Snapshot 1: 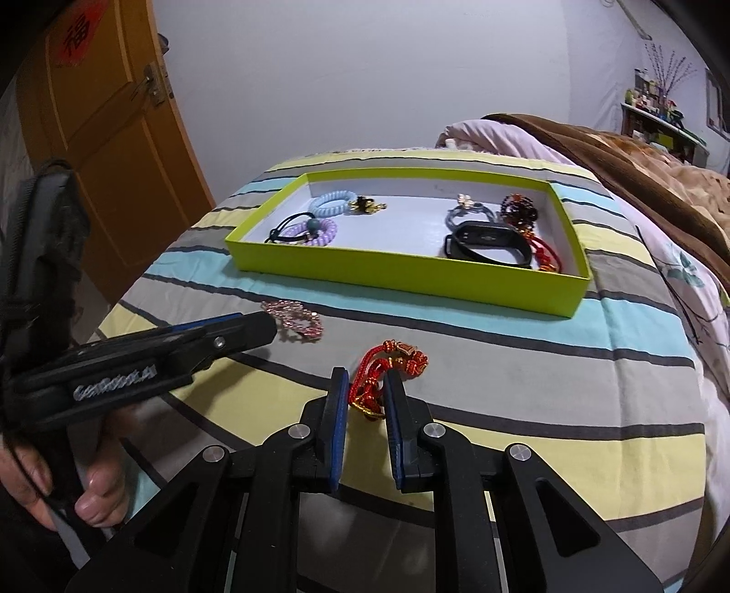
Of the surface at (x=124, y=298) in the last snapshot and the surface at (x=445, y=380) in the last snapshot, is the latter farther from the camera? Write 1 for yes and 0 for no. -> 0
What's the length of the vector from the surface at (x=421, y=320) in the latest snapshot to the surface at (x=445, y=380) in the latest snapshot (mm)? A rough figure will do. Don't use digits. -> forty-three millimetres
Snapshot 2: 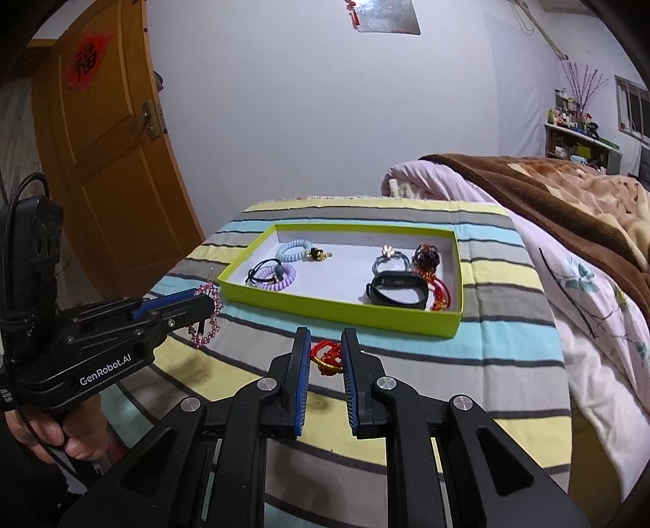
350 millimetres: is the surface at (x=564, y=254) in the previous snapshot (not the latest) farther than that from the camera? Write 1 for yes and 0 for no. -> 0
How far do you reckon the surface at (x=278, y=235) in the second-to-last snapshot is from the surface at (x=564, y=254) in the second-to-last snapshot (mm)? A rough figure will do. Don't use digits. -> two hundred sixty-two millimetres
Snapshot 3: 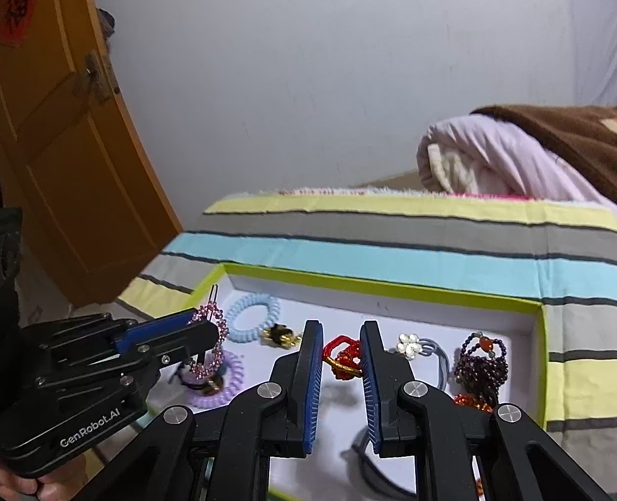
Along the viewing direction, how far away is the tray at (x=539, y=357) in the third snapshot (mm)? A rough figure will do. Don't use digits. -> one hundred thirty-six millimetres
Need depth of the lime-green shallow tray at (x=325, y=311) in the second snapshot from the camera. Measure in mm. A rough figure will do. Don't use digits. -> two hundred forty-eight millimetres
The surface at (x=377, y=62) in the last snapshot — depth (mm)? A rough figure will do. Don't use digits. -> one thousand twenty-three millimetres
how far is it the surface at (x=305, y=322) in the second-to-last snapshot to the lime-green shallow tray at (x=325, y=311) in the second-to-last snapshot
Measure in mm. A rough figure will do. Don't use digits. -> twenty-nine millimetres
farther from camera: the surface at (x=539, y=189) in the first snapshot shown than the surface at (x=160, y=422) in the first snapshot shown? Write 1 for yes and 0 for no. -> 1
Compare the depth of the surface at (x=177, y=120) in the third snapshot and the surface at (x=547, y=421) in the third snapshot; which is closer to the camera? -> the surface at (x=547, y=421) in the third snapshot
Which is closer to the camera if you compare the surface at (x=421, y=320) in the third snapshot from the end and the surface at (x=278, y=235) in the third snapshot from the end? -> the surface at (x=421, y=320) in the third snapshot from the end
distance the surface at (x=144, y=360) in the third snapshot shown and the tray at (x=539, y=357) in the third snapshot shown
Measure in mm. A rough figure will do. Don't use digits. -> two hundred eighteen millimetres
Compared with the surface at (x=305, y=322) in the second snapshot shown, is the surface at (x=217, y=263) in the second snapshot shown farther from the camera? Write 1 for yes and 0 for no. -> 1
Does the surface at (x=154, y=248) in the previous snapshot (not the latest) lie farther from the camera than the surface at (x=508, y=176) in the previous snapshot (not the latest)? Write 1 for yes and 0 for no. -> 1
